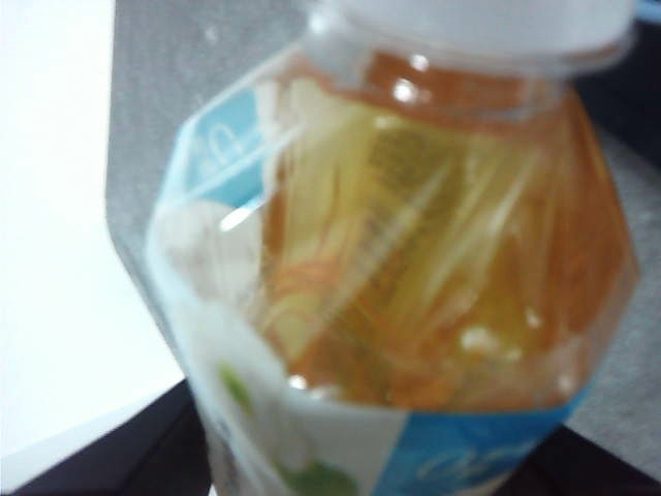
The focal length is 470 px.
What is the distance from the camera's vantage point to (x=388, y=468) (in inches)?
3.53

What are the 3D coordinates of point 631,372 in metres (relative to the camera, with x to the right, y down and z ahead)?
(0.131, 0.055, 0.210)

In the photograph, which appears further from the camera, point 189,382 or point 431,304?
point 431,304

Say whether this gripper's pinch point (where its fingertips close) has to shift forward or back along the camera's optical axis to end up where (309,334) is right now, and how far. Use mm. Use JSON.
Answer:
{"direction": "forward", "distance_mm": 48}

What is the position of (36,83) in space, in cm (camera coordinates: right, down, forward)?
(-34.2, -18.8, 53.2)

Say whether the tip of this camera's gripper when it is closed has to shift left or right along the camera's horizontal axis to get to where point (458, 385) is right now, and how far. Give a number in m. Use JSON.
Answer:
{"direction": "right", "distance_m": 0.025}

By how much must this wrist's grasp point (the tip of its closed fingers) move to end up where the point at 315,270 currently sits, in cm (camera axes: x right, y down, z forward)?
(-1.1, -2.1, 7.5)

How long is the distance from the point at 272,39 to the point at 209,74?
0.102 m

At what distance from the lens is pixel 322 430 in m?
0.076

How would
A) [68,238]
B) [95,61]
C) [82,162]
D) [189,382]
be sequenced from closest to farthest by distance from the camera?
[189,382] → [95,61] → [82,162] → [68,238]

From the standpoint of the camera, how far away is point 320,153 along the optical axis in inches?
9.87

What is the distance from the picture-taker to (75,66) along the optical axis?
54.7 cm

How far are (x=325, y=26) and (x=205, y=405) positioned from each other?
0.260m

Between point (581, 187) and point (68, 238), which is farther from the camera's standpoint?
point (68, 238)

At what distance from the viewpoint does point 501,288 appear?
8.02 inches

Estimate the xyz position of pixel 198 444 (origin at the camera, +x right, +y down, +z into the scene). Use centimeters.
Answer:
(-2.8, 3.9, 9.4)

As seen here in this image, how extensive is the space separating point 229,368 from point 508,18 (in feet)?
0.680

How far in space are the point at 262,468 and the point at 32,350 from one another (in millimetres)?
765

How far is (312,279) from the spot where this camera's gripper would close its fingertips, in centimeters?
7.3

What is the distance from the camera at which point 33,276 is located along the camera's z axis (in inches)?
27.84

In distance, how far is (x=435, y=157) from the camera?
23.8cm

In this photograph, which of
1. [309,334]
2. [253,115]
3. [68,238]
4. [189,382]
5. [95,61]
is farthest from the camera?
[68,238]

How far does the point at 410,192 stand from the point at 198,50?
0.947ft

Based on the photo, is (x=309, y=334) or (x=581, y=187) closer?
(x=309, y=334)

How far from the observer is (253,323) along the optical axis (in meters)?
0.175

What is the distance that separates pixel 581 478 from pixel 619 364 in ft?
0.569

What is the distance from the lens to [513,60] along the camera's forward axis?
213 millimetres
